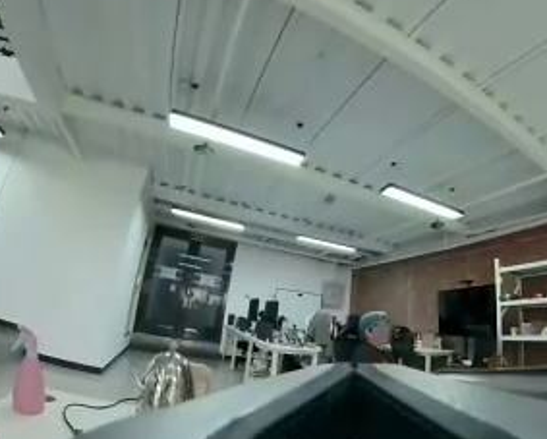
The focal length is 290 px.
From the lens, the kettle @ (171, 378) is about 0.7 meters away.
The photo places pixel (462, 263) at a depth of 4.1 meters.
Relative to the camera, pixel (101, 347) sits at a depth of 3.6 meters.
